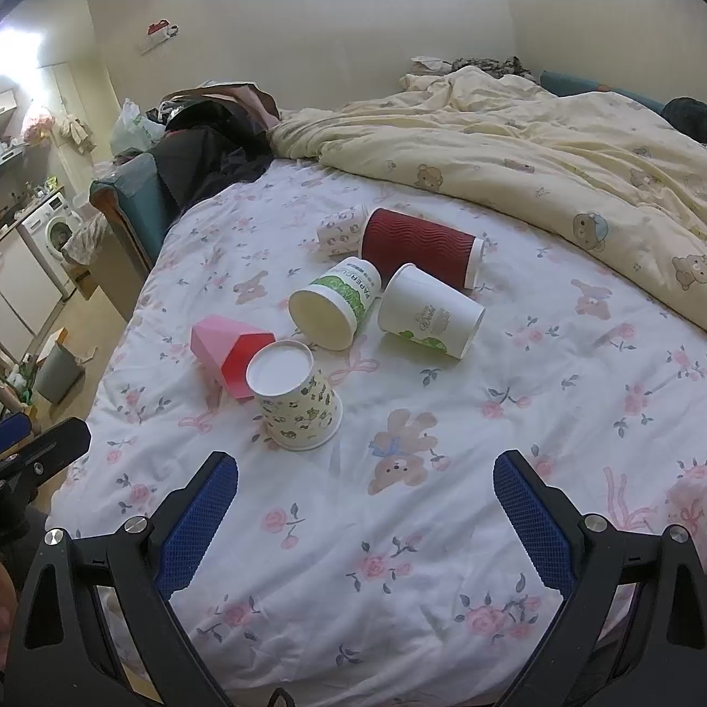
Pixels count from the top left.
Is a leftward sweep from the image centre the one that risks meeting the pink cup seen at [229, 354]?
[A] yes
[B] no

A

Should I tell a person facing the camera to turn to their right from the dark red cup seen at [422, 248] to find the cartoon-print cup seen at [297, 403]?
[A] yes
[B] no

A

Which way would a fan aimed from the cartoon-print cup seen at [297, 403] at the dark red cup seen at [422, 248] push the air, left or right as seen by the camera?
[A] left
[B] right

B

Working left-to-right across the frame, which of the pink cup seen at [229, 354] and the small patterned cup seen at [341, 229] gets handled last, the pink cup seen at [229, 354] or the small patterned cup seen at [341, 229]?
[A] the small patterned cup
[B] the pink cup

A

